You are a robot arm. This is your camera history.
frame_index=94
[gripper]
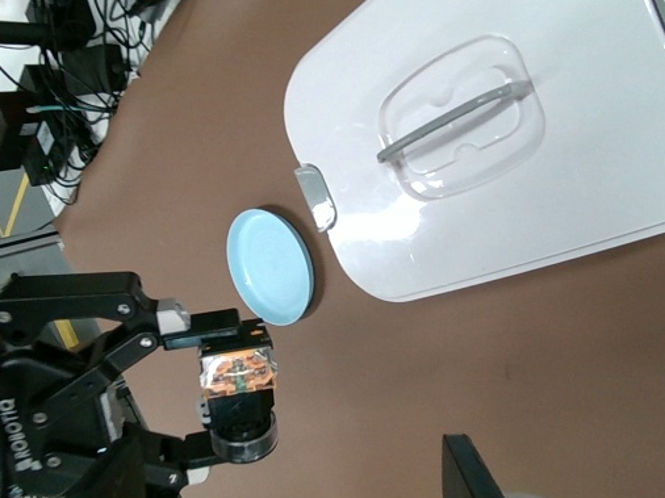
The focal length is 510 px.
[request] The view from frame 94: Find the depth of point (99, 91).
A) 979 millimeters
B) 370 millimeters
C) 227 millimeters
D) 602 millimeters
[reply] A
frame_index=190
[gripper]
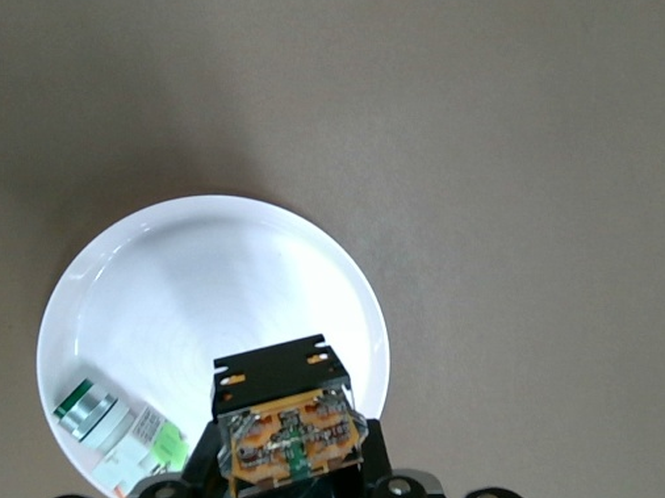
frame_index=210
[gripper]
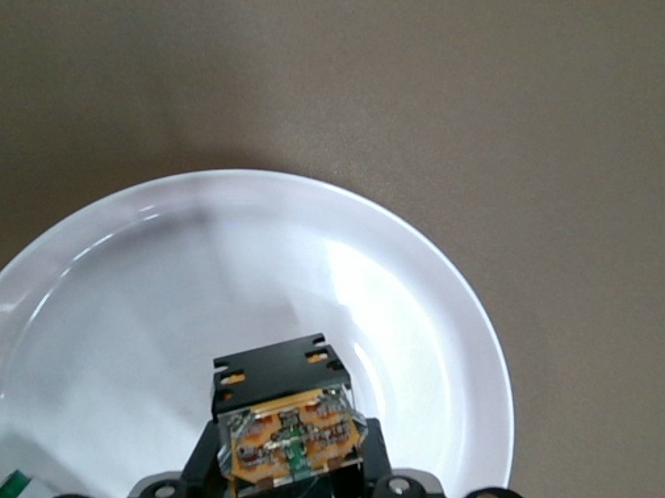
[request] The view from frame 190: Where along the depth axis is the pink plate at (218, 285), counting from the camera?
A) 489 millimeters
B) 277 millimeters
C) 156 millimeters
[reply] B
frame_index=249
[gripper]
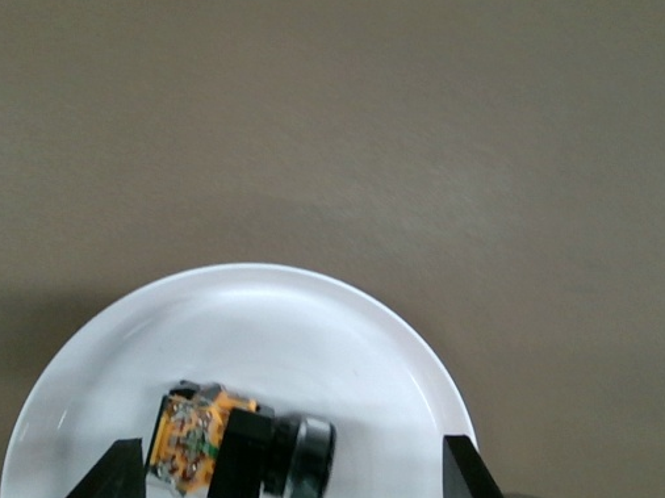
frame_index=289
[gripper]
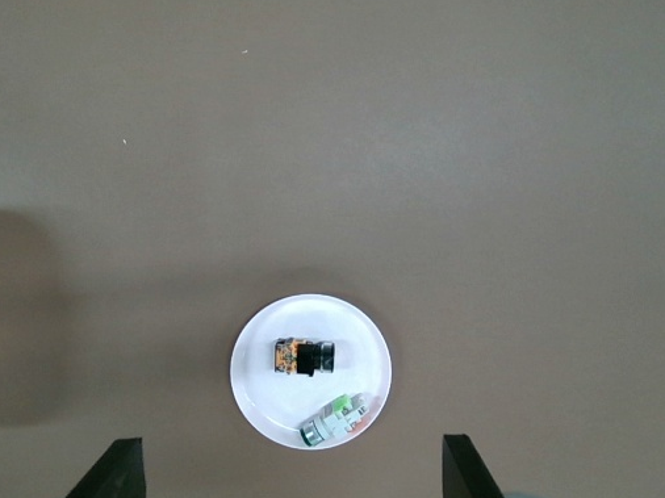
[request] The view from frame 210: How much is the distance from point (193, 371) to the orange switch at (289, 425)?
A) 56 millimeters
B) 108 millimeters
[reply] A
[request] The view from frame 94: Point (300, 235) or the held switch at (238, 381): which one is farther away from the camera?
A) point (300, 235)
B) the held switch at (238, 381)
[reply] A
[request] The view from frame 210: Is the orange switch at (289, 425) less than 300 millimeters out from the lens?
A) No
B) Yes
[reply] B
